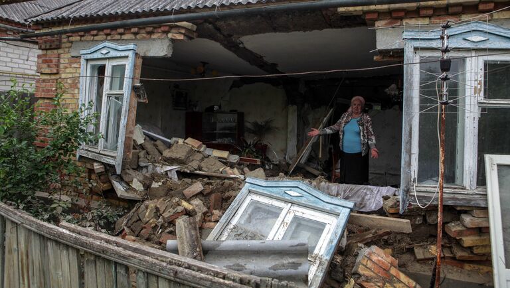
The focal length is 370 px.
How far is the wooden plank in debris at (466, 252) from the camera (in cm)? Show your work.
Endpoints: (451, 245), (486, 259)
Actual size ~ 41.6 cm
Apparent size = sqrt((486 - 451)**2 + (259 - 245)**2) = 38 px
Depth = focal length * actual size / apparent size = 370 * 41.6 / 38 = 405.1 cm
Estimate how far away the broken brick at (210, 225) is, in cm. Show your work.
Endpoints: (202, 225), (216, 225)
Actual size ~ 17.2 cm
Apparent size = 216 - 202 = 14 px
Depth = focal length * actual size / apparent size = 370 * 17.2 / 14 = 454.6 cm
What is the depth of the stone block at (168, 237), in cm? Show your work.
Endpoints: (159, 241), (175, 235)
Actual size ~ 20.6 cm
Apparent size = sqrt((175 - 159)**2 + (241 - 235)**2) = 17 px
Depth = focal length * actual size / apparent size = 370 * 20.6 / 17 = 448.4 cm
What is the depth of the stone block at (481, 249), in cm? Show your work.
Endpoints: (471, 250), (490, 249)
Actual size ~ 21.2 cm
Apparent size = sqrt((490 - 471)**2 + (250 - 249)**2) = 19 px
Depth = focal length * actual size / apparent size = 370 * 21.2 / 19 = 412.8 cm
